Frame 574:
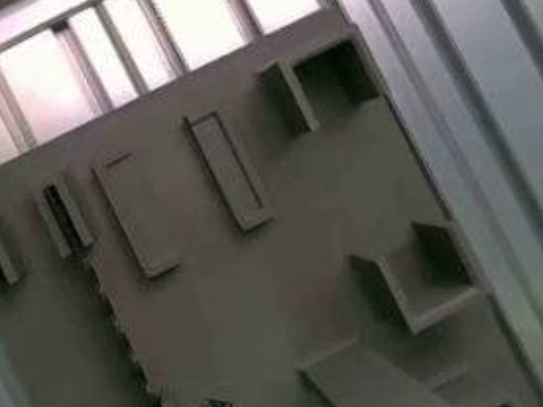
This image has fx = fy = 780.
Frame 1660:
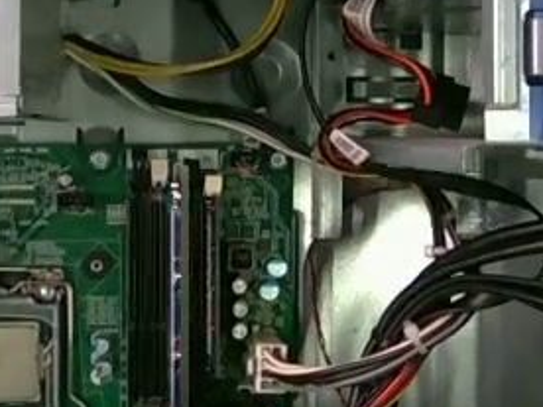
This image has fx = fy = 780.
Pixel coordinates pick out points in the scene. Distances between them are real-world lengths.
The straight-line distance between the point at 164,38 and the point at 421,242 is 0.142 metres.
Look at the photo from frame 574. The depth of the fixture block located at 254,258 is 0.367 metres.
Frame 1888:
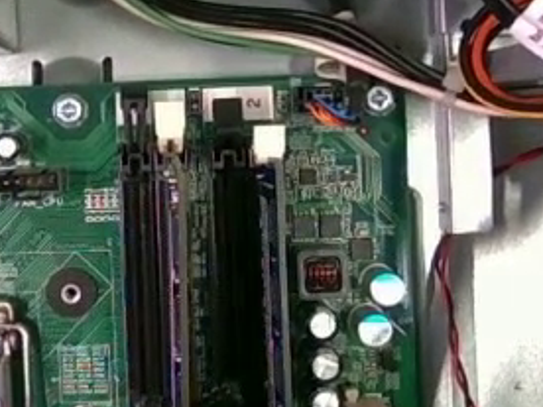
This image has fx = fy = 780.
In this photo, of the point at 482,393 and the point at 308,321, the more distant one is the point at 482,393.
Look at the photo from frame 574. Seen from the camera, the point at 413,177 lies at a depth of 0.380 metres.
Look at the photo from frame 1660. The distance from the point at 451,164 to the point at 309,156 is 0.117 metres.
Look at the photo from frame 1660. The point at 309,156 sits 0.315 metres from the camera.
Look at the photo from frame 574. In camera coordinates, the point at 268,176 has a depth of 0.367 metres.
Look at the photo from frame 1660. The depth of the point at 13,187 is 0.306 metres.
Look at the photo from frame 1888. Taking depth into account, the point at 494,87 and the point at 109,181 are 0.087 metres apart.
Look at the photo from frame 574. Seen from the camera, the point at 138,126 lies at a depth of 0.354 metres.
